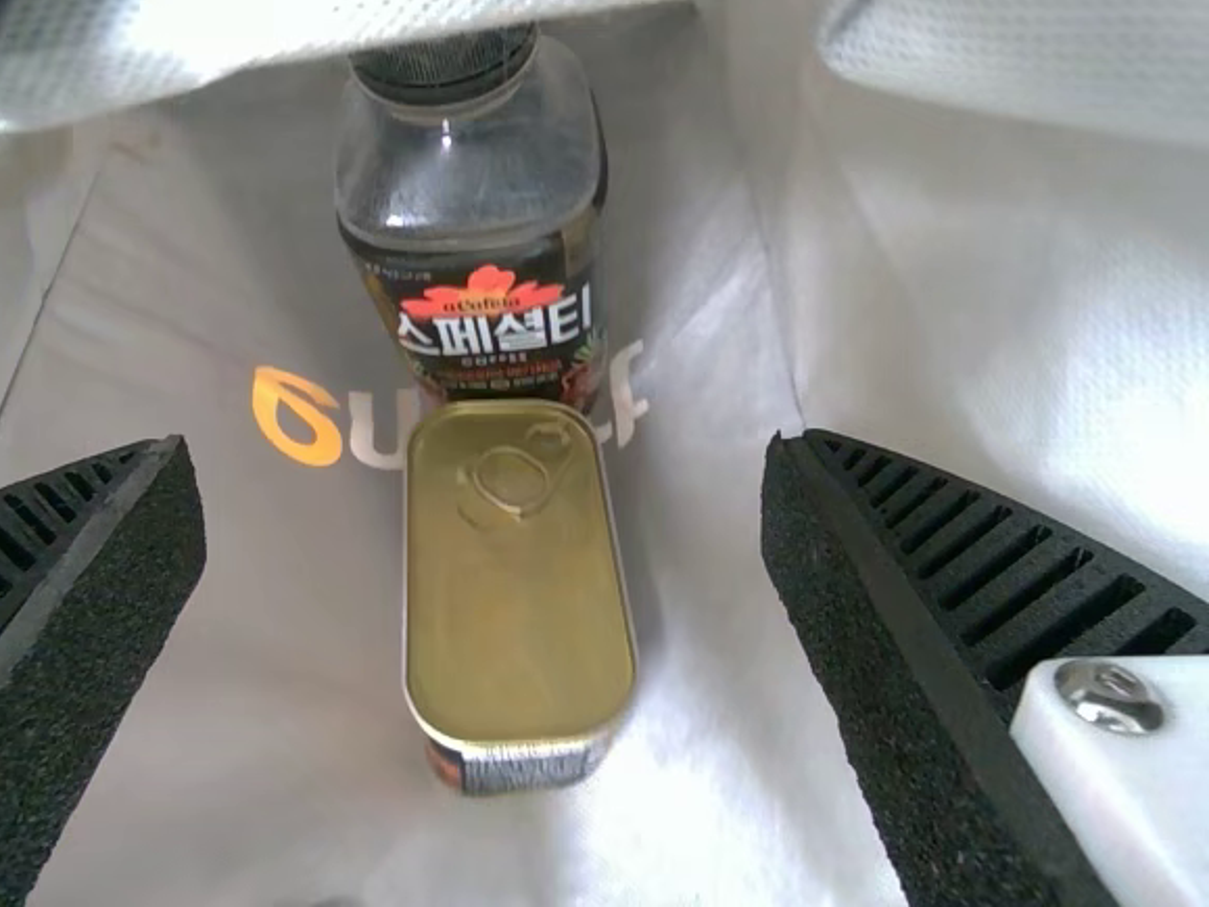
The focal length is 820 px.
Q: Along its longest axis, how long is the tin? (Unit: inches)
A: 4.2
